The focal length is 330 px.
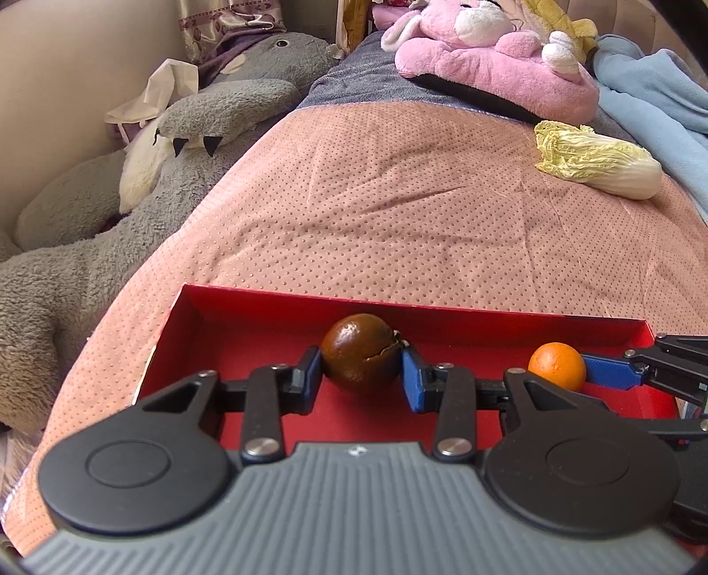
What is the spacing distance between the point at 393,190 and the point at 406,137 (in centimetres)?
10.1

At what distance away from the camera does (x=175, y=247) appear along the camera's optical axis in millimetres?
242

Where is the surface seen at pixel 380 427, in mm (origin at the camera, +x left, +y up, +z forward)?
(-11, -83, 161)

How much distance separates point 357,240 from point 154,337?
166 mm

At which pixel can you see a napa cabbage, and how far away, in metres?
(598, 162), 0.317 metres

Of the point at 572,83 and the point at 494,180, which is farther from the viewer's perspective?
the point at 572,83

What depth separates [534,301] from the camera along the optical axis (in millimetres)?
227

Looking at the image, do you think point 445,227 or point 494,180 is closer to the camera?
point 445,227

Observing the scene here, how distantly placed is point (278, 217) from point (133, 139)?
83.7 cm

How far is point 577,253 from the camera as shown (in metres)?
0.26

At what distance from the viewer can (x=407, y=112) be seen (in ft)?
1.27

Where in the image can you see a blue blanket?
(655, 93)

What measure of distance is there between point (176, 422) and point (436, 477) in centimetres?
5.8

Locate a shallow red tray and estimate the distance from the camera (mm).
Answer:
(443, 312), 177 mm

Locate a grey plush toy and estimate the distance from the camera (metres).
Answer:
(133, 190), 0.618 metres

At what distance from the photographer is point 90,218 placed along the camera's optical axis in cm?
58.2

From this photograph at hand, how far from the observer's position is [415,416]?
166 mm

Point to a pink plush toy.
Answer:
(496,58)

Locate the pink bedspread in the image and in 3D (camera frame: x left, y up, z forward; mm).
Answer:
(376,199), at (-15, 62, 274)

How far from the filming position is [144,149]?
61.4cm

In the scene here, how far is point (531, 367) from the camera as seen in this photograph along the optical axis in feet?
0.56

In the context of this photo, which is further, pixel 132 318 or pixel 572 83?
pixel 572 83

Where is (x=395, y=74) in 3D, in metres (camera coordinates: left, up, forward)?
(-0.067, 0.365, 0.524)
